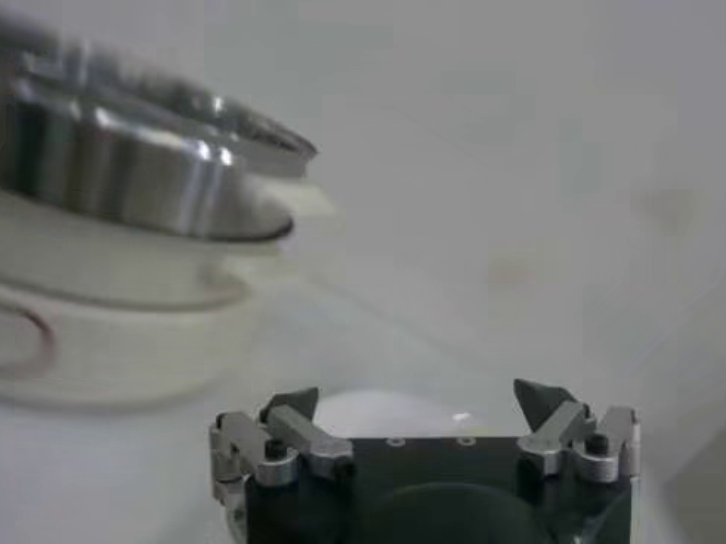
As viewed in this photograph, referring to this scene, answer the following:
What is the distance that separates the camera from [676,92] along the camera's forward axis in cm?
55.6

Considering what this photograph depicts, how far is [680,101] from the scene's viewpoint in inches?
21.85

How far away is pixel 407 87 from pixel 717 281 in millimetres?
459

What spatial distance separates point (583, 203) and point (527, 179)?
0.08 metres

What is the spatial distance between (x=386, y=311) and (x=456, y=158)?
237mm

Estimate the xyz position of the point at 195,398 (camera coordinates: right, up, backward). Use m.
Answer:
(-0.124, -0.095, -0.375)

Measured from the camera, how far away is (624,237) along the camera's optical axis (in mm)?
595

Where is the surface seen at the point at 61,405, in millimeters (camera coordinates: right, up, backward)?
(-184, -82, -312)

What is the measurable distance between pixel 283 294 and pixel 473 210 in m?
0.28

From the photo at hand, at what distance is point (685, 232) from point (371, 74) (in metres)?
0.45

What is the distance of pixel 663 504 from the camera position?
1.995 ft

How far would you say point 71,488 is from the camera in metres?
0.28

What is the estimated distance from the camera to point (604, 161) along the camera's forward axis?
594 mm

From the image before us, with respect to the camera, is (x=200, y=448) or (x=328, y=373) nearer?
(x=200, y=448)

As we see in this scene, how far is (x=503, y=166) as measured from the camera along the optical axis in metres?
0.64

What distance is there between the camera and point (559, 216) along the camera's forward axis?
0.62m

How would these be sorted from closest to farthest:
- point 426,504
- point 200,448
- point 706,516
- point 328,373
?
point 426,504, point 200,448, point 328,373, point 706,516

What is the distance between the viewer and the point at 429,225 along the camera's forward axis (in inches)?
27.22

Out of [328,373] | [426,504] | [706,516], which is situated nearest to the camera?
[426,504]

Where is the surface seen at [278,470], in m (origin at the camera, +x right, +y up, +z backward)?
(-0.024, -0.057, -0.143)

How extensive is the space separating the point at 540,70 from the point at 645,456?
51.8 cm

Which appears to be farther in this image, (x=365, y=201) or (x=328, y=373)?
(x=365, y=201)

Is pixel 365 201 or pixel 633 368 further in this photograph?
pixel 365 201
